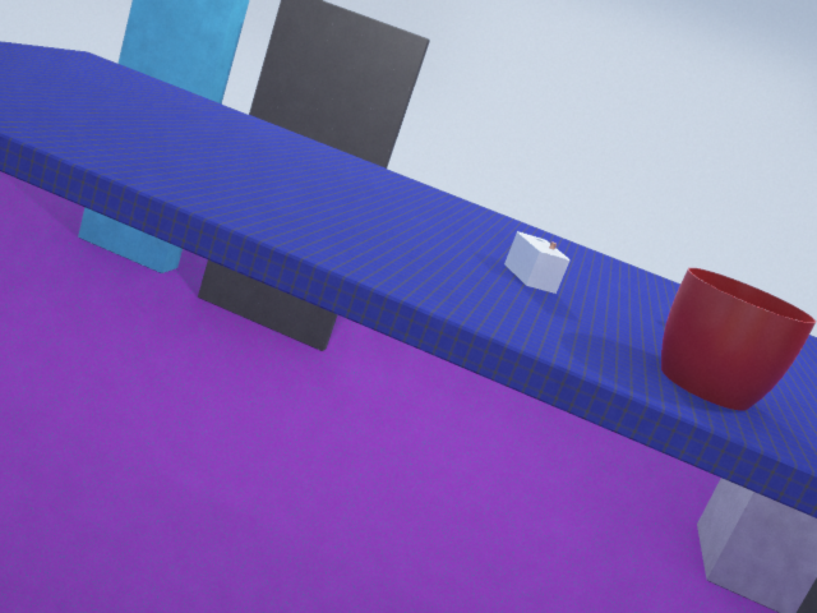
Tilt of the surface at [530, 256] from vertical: 0 degrees
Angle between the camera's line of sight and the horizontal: 17 degrees
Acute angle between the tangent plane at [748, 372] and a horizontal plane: 80 degrees
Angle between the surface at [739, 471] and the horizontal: 90 degrees
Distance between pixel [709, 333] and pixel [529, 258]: 219 mm
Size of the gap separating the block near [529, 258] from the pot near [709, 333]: 131 mm
